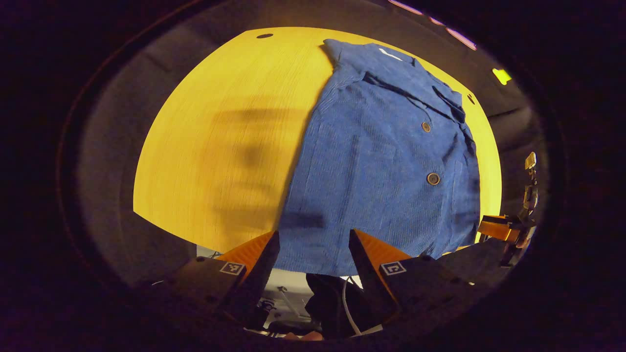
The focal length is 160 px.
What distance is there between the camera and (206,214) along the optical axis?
0.615ft

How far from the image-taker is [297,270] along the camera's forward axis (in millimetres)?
180

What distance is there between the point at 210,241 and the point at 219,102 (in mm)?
264

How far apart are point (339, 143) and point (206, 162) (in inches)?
7.81

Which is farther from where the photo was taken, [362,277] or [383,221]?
[383,221]

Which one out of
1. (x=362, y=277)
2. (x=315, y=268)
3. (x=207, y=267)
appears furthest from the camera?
(x=315, y=268)

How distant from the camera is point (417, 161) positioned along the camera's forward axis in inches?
8.38

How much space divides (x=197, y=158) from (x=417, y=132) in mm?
375

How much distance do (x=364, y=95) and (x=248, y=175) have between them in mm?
234

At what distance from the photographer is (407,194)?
0.201m

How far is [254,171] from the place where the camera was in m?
0.198

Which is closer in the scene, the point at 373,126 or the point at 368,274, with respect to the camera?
the point at 368,274

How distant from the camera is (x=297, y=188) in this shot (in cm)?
19.5

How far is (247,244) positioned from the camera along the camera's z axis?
112 mm

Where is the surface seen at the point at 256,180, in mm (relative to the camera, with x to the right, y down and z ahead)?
(-75, 0, 197)

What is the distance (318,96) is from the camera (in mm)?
220

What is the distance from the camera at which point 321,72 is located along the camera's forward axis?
0.752ft

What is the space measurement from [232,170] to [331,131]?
0.151m

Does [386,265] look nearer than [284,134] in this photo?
Yes

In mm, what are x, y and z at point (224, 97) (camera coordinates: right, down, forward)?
(-159, -170, 211)

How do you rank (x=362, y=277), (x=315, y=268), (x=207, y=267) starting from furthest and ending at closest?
(x=315, y=268) → (x=362, y=277) → (x=207, y=267)

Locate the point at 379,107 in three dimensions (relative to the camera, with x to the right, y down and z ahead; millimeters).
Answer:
(112, -139, 222)

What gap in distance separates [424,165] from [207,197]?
1.129 feet
